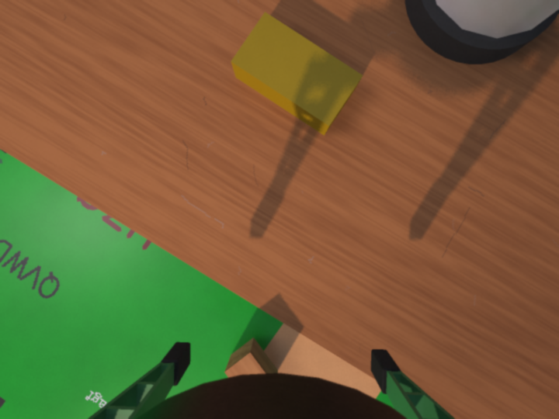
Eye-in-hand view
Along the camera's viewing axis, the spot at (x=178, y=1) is 7.6 in out.
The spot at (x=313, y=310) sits 7.3 in from the camera.
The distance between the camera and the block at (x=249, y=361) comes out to 6.5 in.
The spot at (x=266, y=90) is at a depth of 7.1 in.
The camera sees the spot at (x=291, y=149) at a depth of 7.5 in.
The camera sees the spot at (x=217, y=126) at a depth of 7.5 in.
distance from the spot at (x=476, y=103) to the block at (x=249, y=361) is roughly 8.3 in
